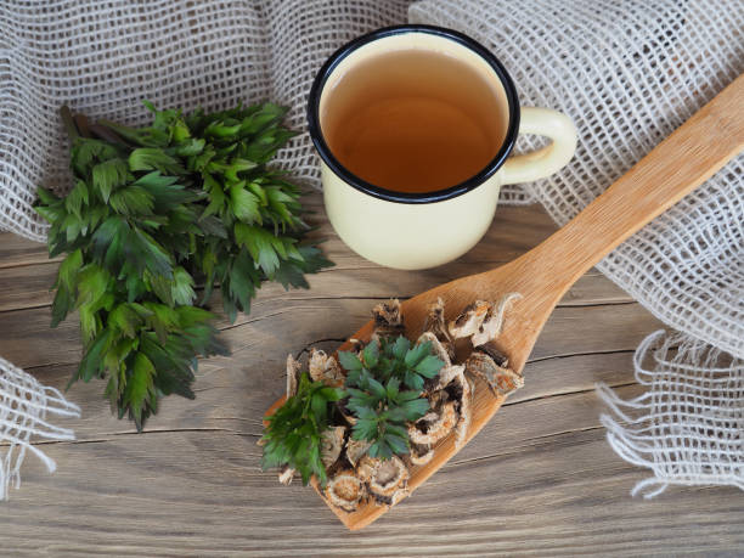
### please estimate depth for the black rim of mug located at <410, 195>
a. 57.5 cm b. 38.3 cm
b.

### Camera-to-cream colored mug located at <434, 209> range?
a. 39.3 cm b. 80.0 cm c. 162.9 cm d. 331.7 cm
a.

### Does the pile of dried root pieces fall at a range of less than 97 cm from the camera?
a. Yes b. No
a.

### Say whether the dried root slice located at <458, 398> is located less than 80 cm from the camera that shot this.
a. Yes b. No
a.

